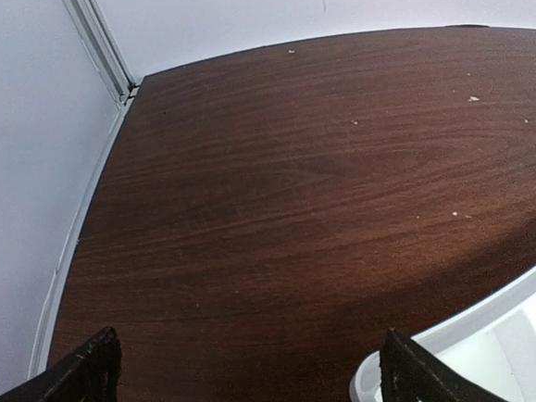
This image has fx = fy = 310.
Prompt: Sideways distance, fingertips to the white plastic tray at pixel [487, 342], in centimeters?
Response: 11.9 cm right.

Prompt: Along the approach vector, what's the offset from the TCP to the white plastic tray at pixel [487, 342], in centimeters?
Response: About 0.8 cm.

